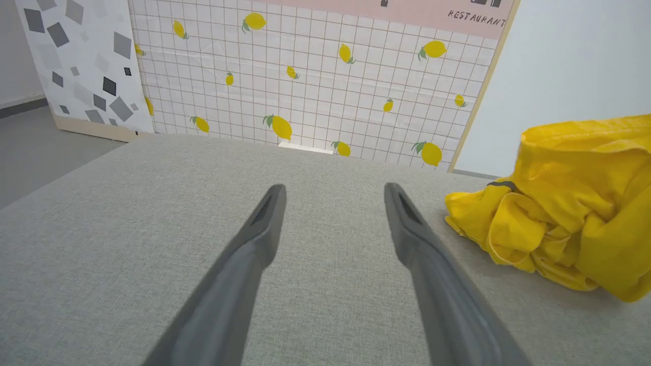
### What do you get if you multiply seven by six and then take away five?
Thirty-seven

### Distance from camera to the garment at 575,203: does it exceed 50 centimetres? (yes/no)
no

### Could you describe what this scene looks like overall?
Two dark gripper fingers reach over a plain grey surface, with a crumpled yellow item off to the right. Behind it stand light-coloured panels, one with a grid and lemon pattern and another with scattered grey squares.

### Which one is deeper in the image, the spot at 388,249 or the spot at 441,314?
the spot at 388,249

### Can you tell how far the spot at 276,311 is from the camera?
19.4 centimetres

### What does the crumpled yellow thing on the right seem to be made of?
Some kind of fabric

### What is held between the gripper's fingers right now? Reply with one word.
Nothing

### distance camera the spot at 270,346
17.4 centimetres

